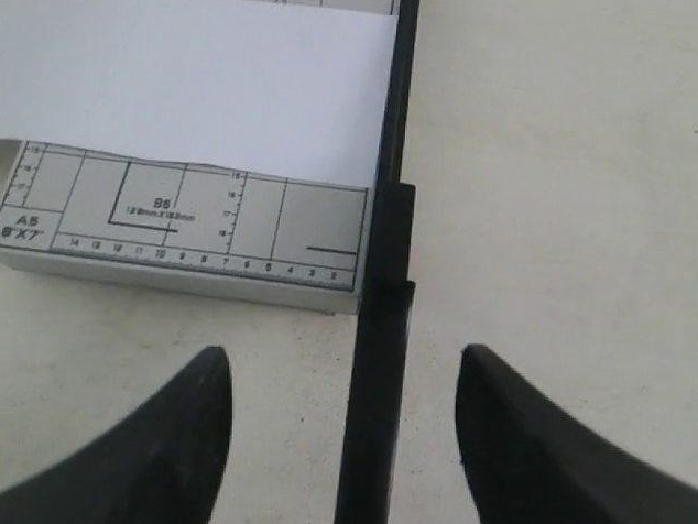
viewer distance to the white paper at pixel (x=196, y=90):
11.0 in
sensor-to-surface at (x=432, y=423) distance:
10.4 in
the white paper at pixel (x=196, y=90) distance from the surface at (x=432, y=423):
8.1 in
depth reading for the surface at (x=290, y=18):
11.7 in
